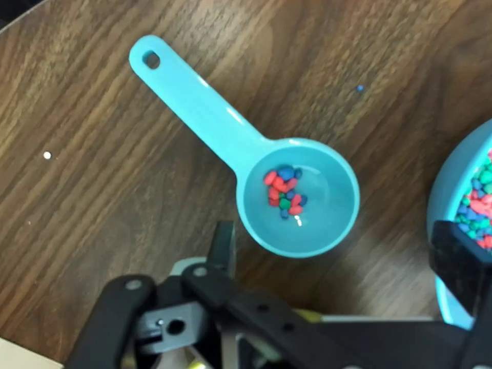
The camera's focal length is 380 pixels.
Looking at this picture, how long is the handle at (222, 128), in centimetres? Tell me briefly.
Tip to tip, the handle at (222, 128) measures about 8.8 cm.

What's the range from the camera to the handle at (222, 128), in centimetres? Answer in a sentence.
The photo places the handle at (222, 128) at a depth of 20.4 cm.

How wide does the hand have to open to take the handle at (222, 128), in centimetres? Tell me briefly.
The estimated width of the handle at (222, 128) is 2.3 cm.

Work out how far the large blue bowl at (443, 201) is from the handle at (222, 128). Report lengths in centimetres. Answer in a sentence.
The segment joining the large blue bowl at (443, 201) and the handle at (222, 128) has a length of 11.8 cm.

